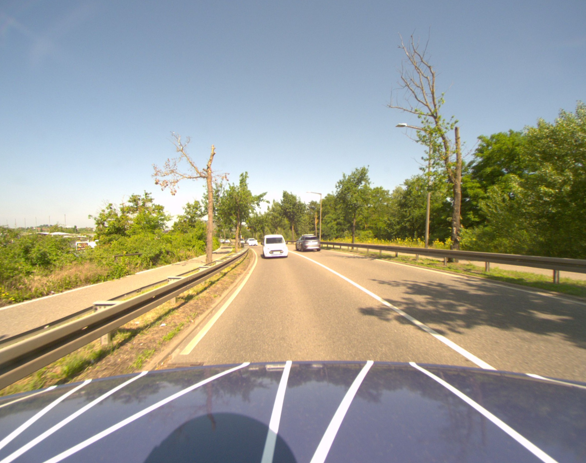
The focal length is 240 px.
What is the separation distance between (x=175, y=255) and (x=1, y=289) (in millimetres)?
8902

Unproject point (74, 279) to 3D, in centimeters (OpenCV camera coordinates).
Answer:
(-632, 139, 680)

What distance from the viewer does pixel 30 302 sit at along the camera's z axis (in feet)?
18.0

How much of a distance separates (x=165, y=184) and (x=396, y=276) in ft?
32.1

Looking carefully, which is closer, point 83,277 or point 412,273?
point 83,277

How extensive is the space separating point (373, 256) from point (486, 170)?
1569 cm

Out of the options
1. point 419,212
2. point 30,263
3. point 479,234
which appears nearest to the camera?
point 30,263

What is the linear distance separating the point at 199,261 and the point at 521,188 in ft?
57.6

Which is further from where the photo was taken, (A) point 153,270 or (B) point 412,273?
(A) point 153,270

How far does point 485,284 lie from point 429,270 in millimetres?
2783

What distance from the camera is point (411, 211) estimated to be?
110 ft

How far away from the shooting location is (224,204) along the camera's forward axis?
19662 mm

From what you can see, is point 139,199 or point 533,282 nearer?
point 533,282

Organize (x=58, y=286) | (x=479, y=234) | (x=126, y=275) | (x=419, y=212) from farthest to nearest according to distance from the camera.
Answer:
(x=419, y=212) → (x=479, y=234) → (x=126, y=275) → (x=58, y=286)

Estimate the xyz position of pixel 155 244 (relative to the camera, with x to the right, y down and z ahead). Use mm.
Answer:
(-7882, 729, 13683)

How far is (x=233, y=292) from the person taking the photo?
737 centimetres

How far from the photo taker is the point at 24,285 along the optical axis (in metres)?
6.24

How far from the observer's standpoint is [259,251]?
28.1 metres

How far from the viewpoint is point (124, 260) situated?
33.6 feet

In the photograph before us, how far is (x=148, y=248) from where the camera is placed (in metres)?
12.8

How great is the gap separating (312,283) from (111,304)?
19.0 ft

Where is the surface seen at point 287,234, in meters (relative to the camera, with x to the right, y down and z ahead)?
(-1.61, 0.81, 74.87)

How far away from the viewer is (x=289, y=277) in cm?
1004
